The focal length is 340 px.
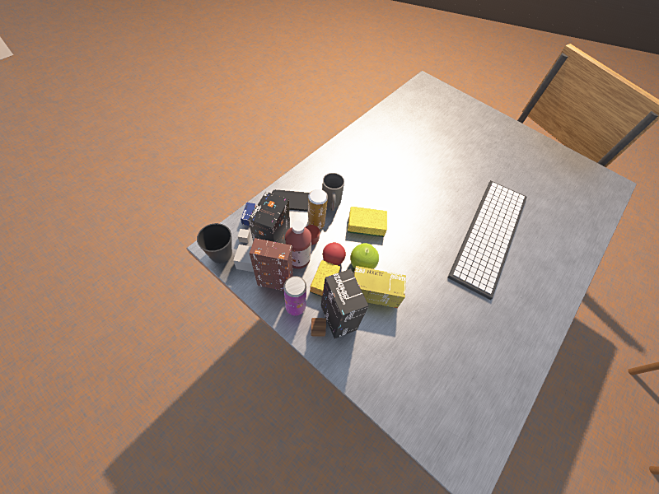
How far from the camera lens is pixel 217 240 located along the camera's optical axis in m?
0.946

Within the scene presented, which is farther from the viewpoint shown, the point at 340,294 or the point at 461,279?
the point at 461,279

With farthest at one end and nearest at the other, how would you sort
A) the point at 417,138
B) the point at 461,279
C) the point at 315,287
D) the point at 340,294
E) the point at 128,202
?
the point at 128,202 > the point at 417,138 > the point at 461,279 > the point at 315,287 > the point at 340,294

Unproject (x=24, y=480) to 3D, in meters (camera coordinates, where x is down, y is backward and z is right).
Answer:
(0.803, -1.157, -1.049)

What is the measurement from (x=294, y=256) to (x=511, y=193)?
775mm

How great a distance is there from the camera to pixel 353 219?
100.2 cm

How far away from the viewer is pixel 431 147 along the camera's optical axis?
1.244 m

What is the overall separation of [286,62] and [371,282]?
2266mm

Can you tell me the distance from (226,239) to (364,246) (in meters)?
0.382

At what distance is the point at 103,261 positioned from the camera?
159.3 cm

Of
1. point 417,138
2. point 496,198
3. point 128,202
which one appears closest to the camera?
point 496,198

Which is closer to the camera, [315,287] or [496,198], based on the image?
[315,287]

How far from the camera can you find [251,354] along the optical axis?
1.428 metres

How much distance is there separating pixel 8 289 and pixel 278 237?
143.8 cm

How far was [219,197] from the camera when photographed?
1838 mm

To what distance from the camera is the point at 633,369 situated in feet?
4.889

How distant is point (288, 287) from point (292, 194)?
0.397 meters

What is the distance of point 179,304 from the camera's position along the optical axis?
4.971ft

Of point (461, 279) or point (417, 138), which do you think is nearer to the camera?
point (461, 279)

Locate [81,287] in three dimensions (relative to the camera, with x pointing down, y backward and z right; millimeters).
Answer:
(184, -1519, -1122)

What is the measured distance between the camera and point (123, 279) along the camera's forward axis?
155.4 cm

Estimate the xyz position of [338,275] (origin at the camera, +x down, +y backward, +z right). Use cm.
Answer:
(6.3, -75.1, 2.1)

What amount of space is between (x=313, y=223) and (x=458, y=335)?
50.0 cm
